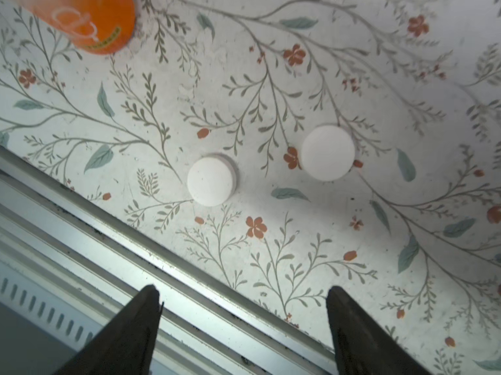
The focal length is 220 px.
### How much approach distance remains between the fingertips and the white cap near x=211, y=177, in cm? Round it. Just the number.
9

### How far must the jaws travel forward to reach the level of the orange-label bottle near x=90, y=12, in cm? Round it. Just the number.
11

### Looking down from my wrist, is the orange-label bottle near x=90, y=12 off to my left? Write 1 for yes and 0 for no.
1

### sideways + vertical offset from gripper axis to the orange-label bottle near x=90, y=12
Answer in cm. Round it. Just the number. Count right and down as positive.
-10, -11

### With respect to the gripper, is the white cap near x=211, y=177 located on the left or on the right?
left

